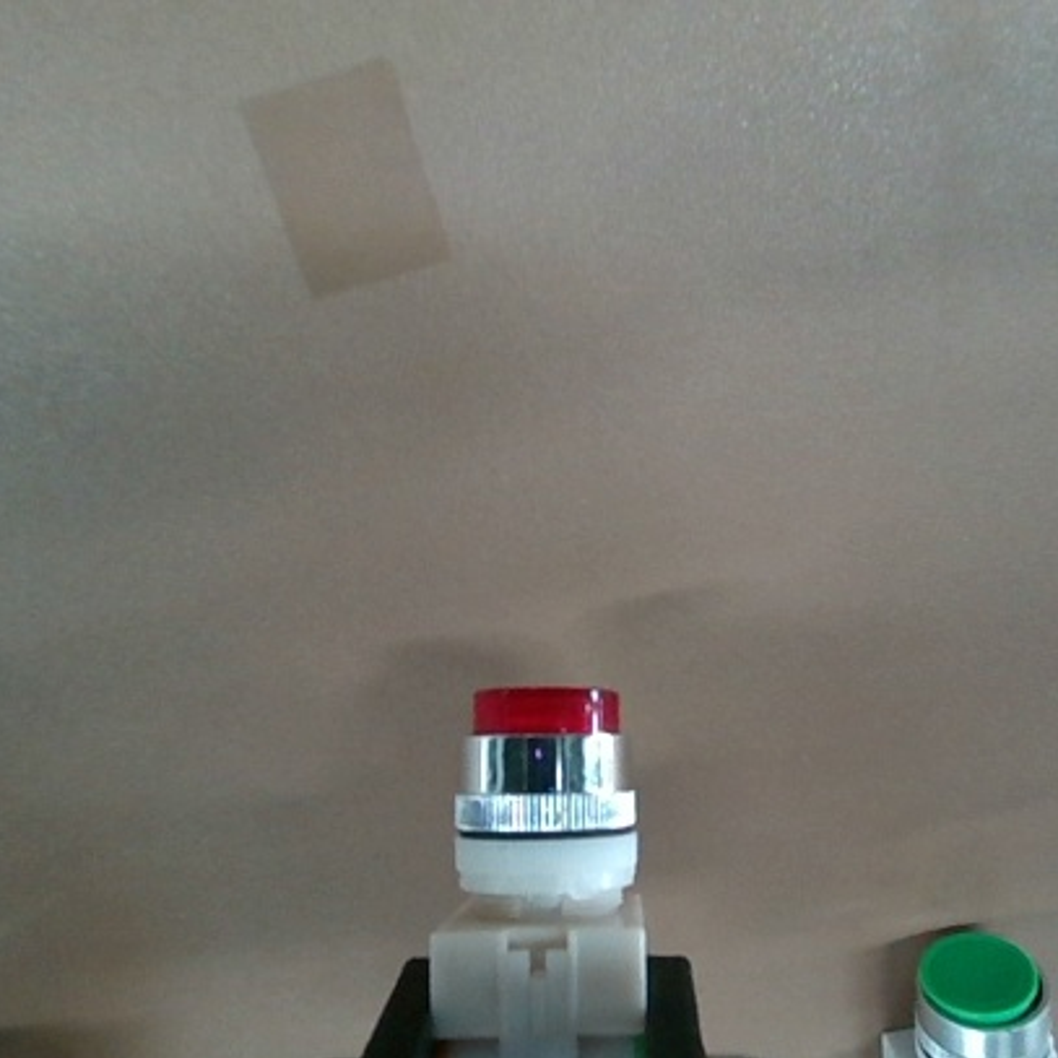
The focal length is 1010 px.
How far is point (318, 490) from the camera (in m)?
0.17
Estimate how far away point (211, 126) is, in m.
0.15
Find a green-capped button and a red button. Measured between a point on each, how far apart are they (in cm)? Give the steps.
Green-capped button: pixel (981, 981), depth ≈ 21.0 cm
Red button: pixel (547, 708), depth ≈ 14.8 cm
Difference across the image ≈ 10.7 cm
Depth difference = 21.0 - 14.8 = 6.2 cm
Total distance = sqrt(difference across the image^2 + depth difference^2) = sqrt(10.7^2 + 6.2^2) = 12.4 cm
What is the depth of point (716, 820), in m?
0.21
